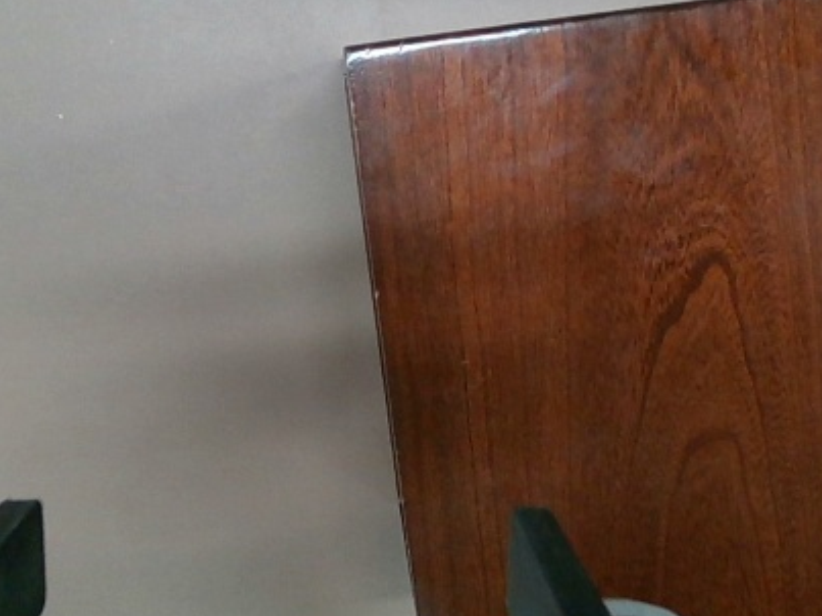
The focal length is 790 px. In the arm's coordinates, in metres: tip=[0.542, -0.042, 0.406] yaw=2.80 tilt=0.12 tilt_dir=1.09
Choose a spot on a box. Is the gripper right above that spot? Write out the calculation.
Box: at (649, 341)
Going straight down, the gripper lands at: (322, 195)
Offset right in the picture ≈ 0.157 m
Offset up in the picture ≈ -0.038 m
Picture right, in the arm's axes = (cos(yaw), sin(yaw)) = (cos(2.80), sin(2.80)) = (-0.942, 0.335)
Picture up, in the arm's axes = (-sin(yaw), cos(yaw)) = (-0.335, -0.942)
Move = offset right × picture right + offset up × picture up = 0.157 × (-0.942, 0.335) + (-0.038) × (-0.335, -0.942) = (-0.135, 0.088) m
New position = tip + move = (0.542, -0.042) + (-0.135, 0.088) = (0.407, 0.046) m
Length of the move = √((-0.135)² + 0.088²) = 0.161 m
Lined up (within 0.02 m)? 0.161 ≥ 0.02, so no
